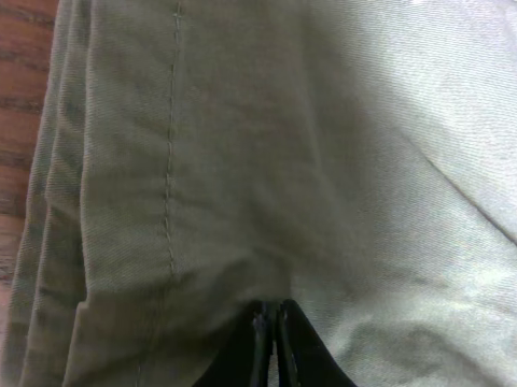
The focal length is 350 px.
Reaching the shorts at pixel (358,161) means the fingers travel 2.6cm right, 3.5cm up and 2.7cm forward.
